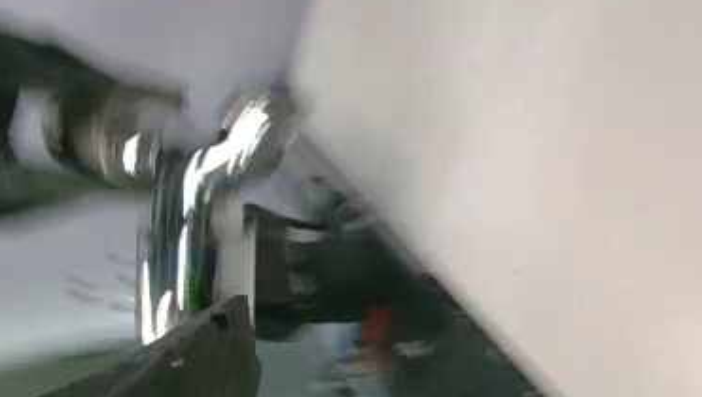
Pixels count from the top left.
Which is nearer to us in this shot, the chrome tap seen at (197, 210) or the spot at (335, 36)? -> The chrome tap seen at (197, 210).
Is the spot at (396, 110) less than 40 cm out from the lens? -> no
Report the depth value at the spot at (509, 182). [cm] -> Around 52.0 cm.
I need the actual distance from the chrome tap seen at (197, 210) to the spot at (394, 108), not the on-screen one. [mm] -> That's roughly 436 mm.
